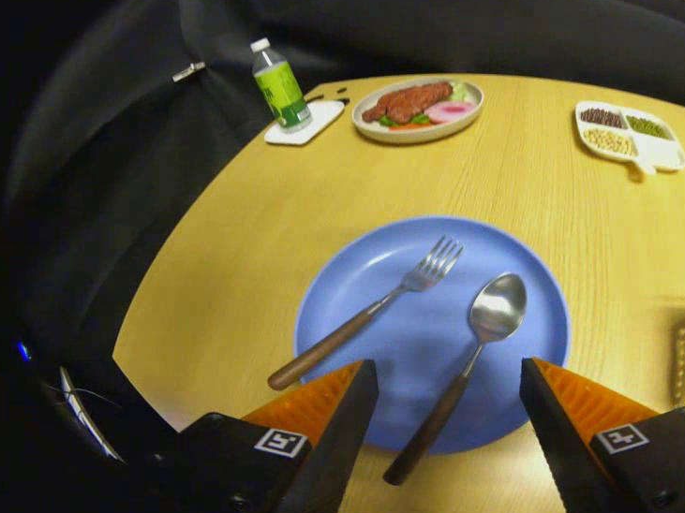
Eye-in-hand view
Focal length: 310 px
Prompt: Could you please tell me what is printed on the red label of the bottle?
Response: The label on the bottle is actually green rather than red, and its print is too unclear to read.

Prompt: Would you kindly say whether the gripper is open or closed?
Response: The gripper is open, with a clear gap between its two fingers.

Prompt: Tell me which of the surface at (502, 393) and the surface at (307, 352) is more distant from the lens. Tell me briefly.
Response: The surface at (307, 352) sits farther back.

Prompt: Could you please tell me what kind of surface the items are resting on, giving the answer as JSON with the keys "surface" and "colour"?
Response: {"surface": "table with a wood-like top", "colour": "light yellowish brown"}

